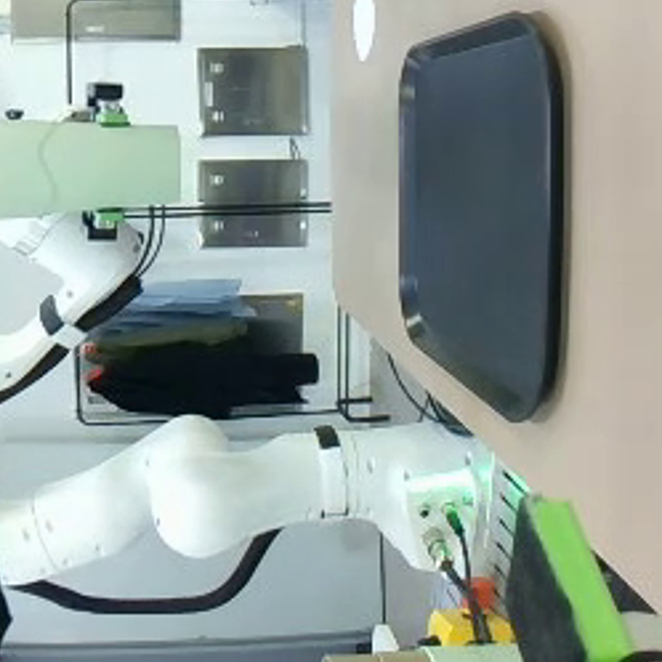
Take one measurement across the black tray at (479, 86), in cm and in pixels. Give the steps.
Physical size ≈ 26.4 cm
Opposite edges: (481, 25), (481, 397)
Size in the image = 397 - 25 = 372 px
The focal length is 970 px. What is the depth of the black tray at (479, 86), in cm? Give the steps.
Depth = focal length · physical size / size in the image = 970 · 26.4 / 372 = 68.8 cm
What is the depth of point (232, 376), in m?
4.350
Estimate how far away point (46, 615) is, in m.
4.502
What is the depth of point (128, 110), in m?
4.388
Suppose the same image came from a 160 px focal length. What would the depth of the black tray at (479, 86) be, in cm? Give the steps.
Depth = focal length · physical size / size in the image = 160 · 26.4 / 372 = 11.4 cm
